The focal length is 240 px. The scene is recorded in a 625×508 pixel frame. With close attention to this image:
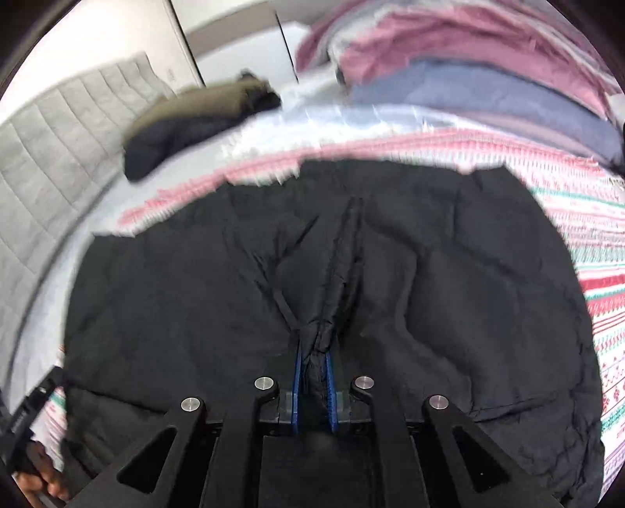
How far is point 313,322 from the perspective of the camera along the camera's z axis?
13.6 centimetres

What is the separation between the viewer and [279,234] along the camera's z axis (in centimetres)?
18.9

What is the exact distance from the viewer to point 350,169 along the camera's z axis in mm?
274

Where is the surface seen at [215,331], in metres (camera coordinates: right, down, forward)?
(-0.068, 0.043, 0.156)

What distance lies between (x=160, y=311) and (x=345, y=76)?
0.489 m

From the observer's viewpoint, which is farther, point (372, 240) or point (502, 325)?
point (372, 240)

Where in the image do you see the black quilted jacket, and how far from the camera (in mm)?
(429, 281), 134 mm

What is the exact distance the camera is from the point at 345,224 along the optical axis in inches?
7.00

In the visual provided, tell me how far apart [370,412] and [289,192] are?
0.258 meters

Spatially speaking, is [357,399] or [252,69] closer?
[357,399]

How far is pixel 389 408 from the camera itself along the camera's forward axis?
0.063 meters

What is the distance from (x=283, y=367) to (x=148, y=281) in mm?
194

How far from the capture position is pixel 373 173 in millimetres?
259

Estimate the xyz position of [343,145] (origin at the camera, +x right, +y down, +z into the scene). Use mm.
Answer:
(53, -200, 348)

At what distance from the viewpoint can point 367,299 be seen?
0.142 meters

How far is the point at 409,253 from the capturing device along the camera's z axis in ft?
0.497

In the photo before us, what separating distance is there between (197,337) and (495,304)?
0.661 feet

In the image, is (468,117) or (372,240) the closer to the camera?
(372,240)
